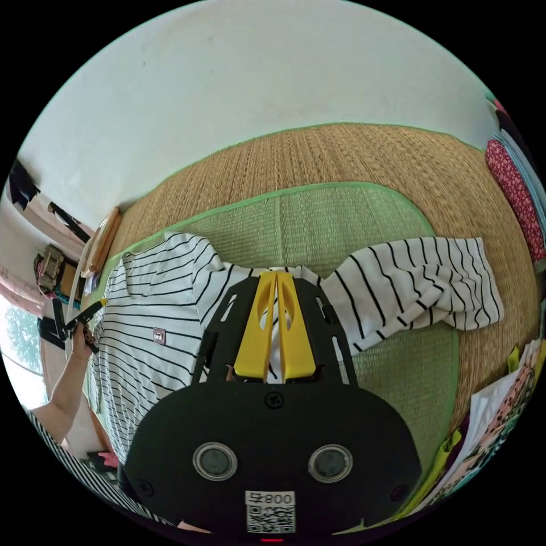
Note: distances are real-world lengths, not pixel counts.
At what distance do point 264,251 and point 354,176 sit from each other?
0.250 meters

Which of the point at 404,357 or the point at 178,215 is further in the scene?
the point at 178,215

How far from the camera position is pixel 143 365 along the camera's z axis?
254 mm

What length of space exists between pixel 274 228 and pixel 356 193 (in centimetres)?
17.2

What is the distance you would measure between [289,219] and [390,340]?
0.817ft

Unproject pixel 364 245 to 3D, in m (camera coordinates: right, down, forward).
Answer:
(0.137, -0.051, 0.221)

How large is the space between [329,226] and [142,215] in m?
0.746

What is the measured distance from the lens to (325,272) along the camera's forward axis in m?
0.227

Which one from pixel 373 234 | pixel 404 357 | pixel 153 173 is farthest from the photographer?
pixel 153 173

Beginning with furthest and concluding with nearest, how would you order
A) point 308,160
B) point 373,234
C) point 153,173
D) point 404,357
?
1. point 153,173
2. point 308,160
3. point 373,234
4. point 404,357

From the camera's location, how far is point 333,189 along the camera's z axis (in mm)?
269

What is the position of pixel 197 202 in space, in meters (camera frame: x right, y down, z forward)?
(-0.222, -0.217, 0.392)

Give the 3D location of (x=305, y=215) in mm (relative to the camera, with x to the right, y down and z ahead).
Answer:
(52, -113, 270)

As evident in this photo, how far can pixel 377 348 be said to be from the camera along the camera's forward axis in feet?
0.567

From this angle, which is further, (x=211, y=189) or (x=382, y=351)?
(x=211, y=189)

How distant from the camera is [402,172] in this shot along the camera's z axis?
0.241 metres

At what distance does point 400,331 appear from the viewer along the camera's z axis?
0.554ft

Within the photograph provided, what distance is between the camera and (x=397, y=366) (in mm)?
155

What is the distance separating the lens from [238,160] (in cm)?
40.6

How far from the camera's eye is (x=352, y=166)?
0.281 meters

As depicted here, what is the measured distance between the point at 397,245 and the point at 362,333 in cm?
13.8

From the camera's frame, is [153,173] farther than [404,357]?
Yes

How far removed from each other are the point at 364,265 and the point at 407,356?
14.0 cm
